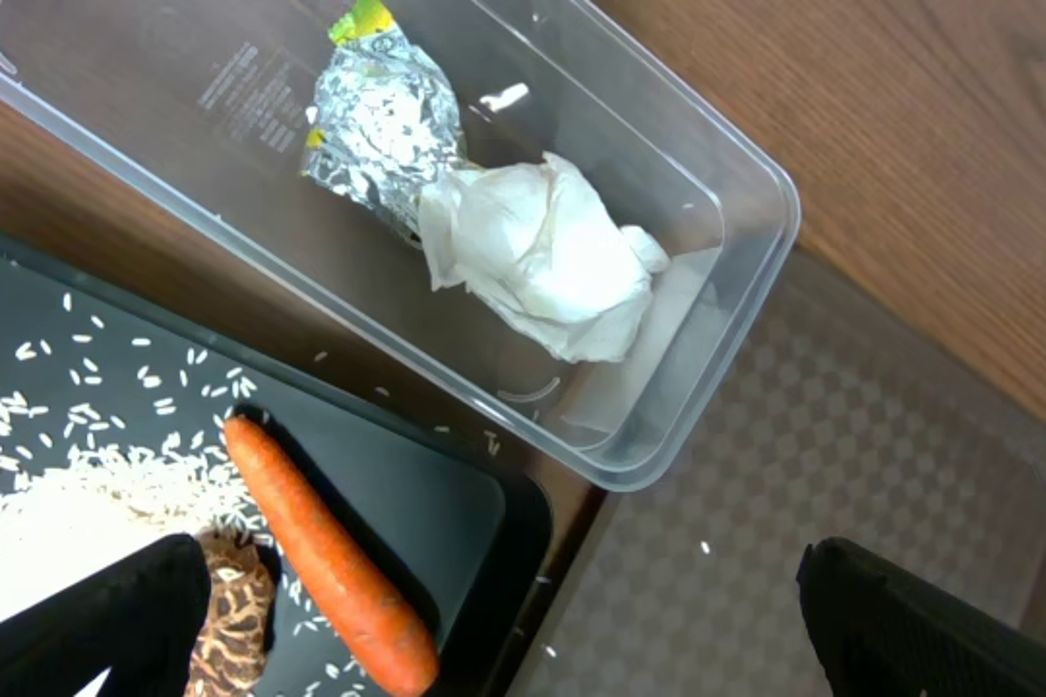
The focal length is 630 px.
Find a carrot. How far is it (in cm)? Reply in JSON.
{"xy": [378, 626], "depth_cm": 25.2}
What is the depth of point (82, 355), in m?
0.248
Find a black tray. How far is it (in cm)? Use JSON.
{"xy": [430, 494], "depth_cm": 28.6}
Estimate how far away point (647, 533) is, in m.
0.313
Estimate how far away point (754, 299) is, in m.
0.227
